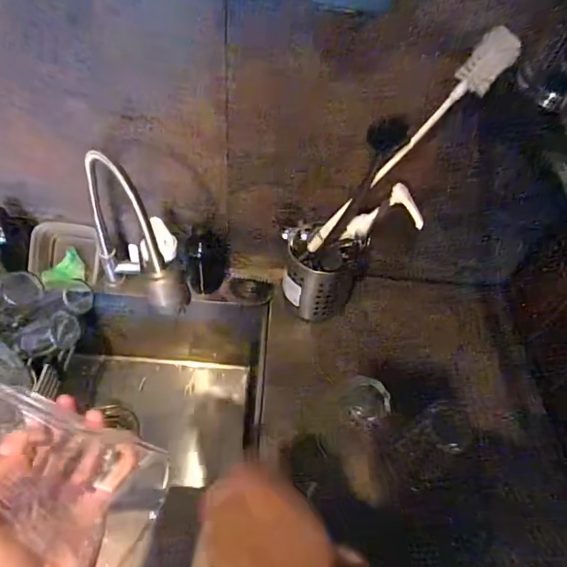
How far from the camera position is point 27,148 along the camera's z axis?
0.650m

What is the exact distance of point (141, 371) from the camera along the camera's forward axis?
92.7cm

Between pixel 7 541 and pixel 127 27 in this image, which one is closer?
pixel 7 541

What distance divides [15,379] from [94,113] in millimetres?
416

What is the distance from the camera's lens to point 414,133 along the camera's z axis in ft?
1.899

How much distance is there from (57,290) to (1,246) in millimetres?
146

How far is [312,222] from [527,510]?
526mm

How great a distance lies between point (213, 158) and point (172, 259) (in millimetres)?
180

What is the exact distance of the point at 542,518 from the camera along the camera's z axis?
602 millimetres

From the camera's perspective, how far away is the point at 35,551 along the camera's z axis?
10.41 inches

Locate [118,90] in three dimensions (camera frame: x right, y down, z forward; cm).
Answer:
(-22.0, -25.7, 57.7)

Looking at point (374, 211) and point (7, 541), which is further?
point (374, 211)

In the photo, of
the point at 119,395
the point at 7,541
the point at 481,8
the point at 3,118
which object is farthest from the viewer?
the point at 119,395

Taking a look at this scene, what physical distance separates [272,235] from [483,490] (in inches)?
20.86

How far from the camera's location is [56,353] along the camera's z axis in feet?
2.401

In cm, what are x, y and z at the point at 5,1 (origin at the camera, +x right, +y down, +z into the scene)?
(-32.5, -32.9, 50.6)

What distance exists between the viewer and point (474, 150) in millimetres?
547

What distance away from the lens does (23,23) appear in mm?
525

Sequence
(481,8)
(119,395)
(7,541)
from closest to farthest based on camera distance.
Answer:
1. (7,541)
2. (481,8)
3. (119,395)

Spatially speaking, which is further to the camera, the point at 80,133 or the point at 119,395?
the point at 119,395

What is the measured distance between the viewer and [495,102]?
0.513 meters

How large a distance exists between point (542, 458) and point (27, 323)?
782 millimetres

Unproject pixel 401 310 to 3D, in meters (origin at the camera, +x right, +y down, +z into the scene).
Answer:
(0.181, 0.041, 0.666)
